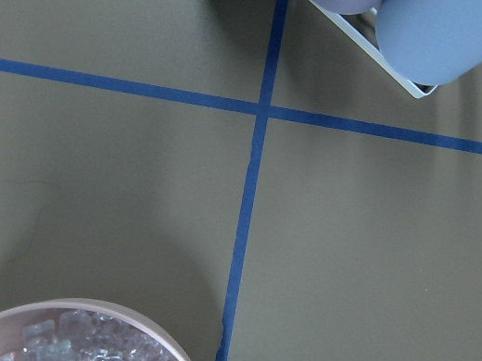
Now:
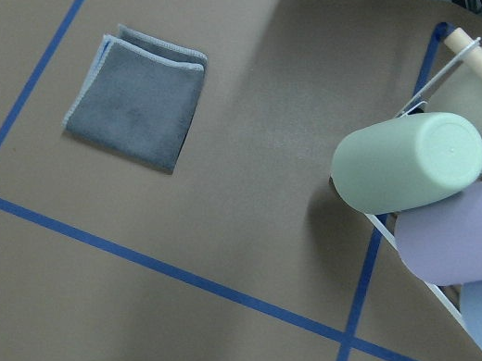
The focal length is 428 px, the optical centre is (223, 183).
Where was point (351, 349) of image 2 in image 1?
[268, 119]
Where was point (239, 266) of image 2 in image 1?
[129, 53]
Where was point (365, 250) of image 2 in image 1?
[272, 7]
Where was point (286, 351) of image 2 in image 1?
[199, 134]
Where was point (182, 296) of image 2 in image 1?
[71, 99]
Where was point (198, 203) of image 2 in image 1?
out of view
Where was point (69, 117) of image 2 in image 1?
out of view
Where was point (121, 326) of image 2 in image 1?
[11, 144]
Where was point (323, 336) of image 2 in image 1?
[236, 112]
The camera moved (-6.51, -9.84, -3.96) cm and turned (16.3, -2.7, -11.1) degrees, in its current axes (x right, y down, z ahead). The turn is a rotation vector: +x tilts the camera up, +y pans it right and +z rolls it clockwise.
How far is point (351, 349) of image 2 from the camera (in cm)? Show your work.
Same point in image 1: (268, 119)
Lens distortion: small
Without the rotation = (268, 119) rotated by (-16.3, 2.7, 11.1) degrees = (288, 253)
Parallax in y = 253 − 349 = -96 px
Pixels from centre = 253 − 183 = 70 px
Depth = (focal length × move down − pixels from centre × move ahead) / parallax = (428 × (-9.84) − 70 × (-3.96)) / (-96) = (-4211.52 − (-277.2)) / (-96) = -3934.32 / (-96) = 41.0 cm
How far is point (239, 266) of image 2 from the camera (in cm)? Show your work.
Same point in image 1: (129, 53)
Lens distortion: small
Without the rotation = (129, 53) rotated by (-16.3, 2.7, 11.1) degrees = (168, 166)
Parallax in y = 166 − 266 = -100 px
Pixels from centre = 166 − 183 = -17 px
Depth = (focal length × move down − pixels from centre × move ahead) / parallax = (428 × (-9.84) − (-17) × (-3.96)) / (-100) = (-4211.52 − 67.32) / (-100) = -4278.84 / (-100) = 42.8 cm
